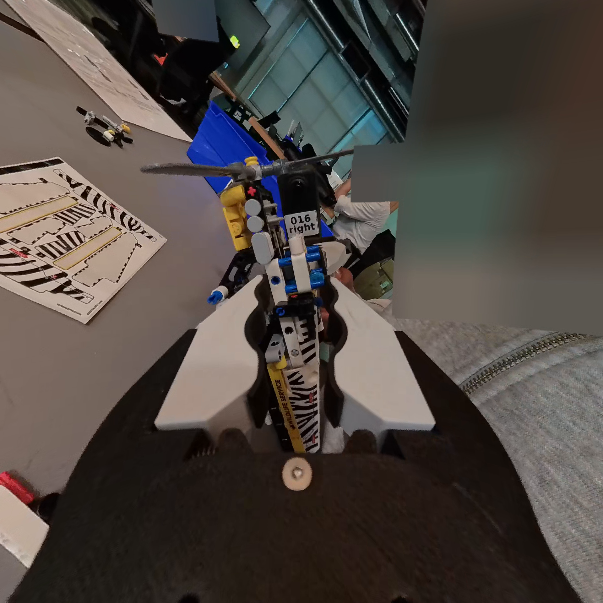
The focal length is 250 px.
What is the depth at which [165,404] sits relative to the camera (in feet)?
0.22

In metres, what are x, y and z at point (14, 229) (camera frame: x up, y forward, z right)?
(0.045, 0.158, -0.179)

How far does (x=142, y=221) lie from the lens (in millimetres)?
259

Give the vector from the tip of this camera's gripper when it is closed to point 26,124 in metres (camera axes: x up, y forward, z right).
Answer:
(0.140, 0.069, -0.241)

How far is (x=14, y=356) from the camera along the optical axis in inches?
4.78

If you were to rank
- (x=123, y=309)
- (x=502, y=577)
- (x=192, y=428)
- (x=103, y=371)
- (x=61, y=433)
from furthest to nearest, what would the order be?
(x=123, y=309) > (x=103, y=371) > (x=61, y=433) > (x=192, y=428) > (x=502, y=577)

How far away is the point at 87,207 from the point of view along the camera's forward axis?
0.21 meters

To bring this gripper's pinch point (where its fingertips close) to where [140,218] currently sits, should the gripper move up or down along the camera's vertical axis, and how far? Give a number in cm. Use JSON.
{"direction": "up", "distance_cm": 7.1}

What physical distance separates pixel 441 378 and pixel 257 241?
0.346 ft

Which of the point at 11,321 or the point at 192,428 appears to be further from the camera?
the point at 11,321

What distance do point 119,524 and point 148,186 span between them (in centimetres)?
35.6

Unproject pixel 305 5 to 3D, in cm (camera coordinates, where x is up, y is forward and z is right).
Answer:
(553.7, 473.8, 6.8)

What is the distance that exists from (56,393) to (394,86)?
5.93 m

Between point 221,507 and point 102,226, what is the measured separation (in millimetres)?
249

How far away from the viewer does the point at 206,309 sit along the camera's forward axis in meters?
0.25

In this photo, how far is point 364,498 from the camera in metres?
0.05

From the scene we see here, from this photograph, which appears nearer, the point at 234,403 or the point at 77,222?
the point at 234,403

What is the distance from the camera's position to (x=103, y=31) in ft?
5.39

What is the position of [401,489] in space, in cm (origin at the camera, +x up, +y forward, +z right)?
(-3.6, 4.8, 1.9)

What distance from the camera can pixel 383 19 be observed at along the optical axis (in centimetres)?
349.4

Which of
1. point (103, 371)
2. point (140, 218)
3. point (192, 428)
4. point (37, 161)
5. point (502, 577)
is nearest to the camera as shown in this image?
point (502, 577)

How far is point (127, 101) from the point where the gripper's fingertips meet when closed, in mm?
514

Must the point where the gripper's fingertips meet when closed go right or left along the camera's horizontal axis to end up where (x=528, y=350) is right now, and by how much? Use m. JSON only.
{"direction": "right", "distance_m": 0.133}

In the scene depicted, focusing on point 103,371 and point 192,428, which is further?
point 103,371

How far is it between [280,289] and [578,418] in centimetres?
15.5

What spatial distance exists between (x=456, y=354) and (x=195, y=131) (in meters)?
4.23

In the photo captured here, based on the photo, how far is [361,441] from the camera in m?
0.06
